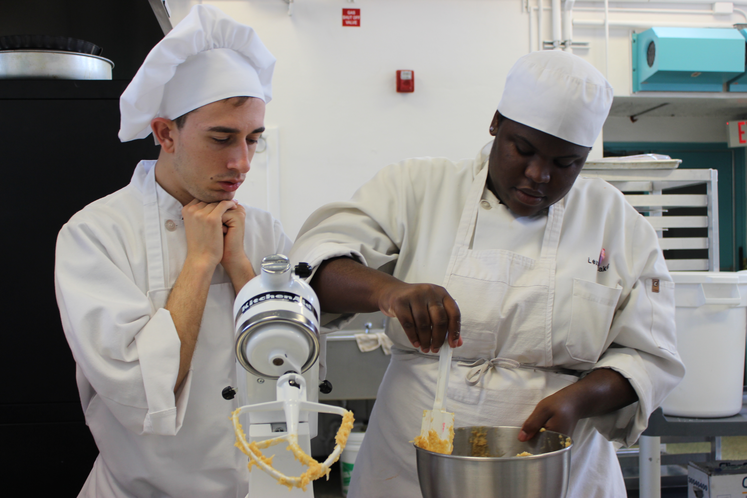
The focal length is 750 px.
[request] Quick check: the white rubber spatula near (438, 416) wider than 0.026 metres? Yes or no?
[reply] Yes
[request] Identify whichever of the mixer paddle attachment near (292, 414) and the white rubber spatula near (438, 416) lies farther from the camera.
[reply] The white rubber spatula
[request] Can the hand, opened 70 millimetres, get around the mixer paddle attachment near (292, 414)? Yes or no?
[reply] No
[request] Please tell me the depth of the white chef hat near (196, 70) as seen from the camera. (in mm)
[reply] 1417 millimetres
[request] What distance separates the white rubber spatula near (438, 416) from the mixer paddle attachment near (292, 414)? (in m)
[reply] 0.298 metres
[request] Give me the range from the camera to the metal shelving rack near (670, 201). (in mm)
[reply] 2503 millimetres
